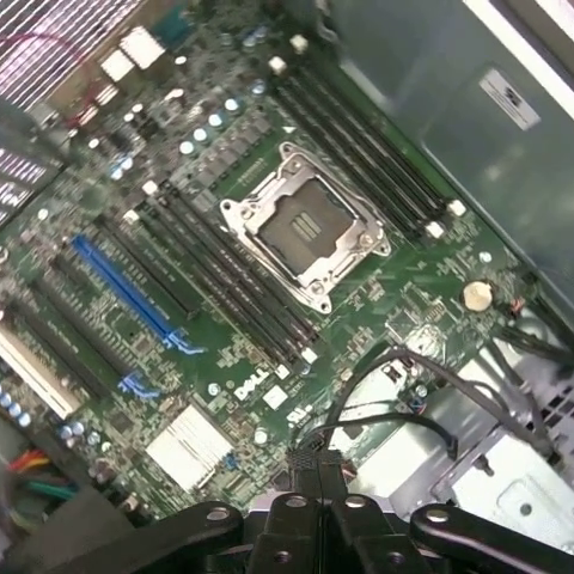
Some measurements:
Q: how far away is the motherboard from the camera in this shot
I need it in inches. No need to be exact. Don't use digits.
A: twelve inches
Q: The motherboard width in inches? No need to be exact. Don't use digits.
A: twelve inches
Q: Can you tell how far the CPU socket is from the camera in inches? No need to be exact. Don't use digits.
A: thirteen inches
